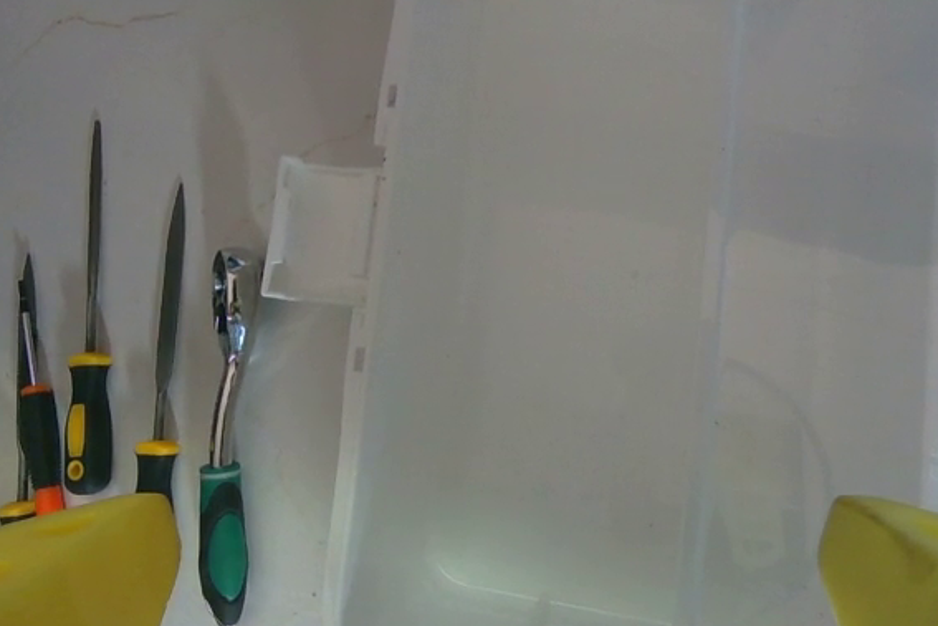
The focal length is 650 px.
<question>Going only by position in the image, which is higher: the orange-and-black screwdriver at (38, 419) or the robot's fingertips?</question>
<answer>The orange-and-black screwdriver at (38, 419) is higher in the image.</answer>
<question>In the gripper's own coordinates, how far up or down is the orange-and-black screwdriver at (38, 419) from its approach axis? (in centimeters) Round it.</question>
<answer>You'd move 11 cm down.</answer>
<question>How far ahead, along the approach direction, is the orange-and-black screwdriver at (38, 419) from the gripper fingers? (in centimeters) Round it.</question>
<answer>The orange-and-black screwdriver at (38, 419) is 16 cm ahead.</answer>
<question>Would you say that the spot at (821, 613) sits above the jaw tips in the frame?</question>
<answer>No.</answer>
